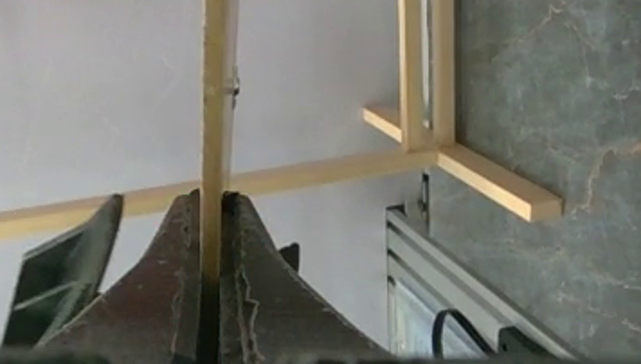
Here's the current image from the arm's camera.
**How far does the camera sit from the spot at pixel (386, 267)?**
82.7 centimetres

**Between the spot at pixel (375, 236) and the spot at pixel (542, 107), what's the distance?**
31.7 centimetres

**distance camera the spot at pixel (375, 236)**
81.2 centimetres

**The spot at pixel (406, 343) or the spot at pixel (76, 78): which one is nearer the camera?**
The spot at pixel (76, 78)

